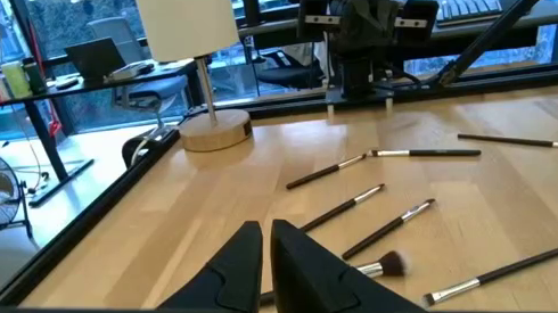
For 'the gripper does not have the black handle at x=489, y=277 on its ___ side' to be inaccurate in the camera view, which word goes in the blank, left or right? Answer: right
Once the photo is flipped top to bottom, which side of the frame holds the makeup brush at x=433, y=298, left or right? Answer: right
Is the makeup brush at x=433, y=298 most distant from the left or right edge of the photo? Answer: left
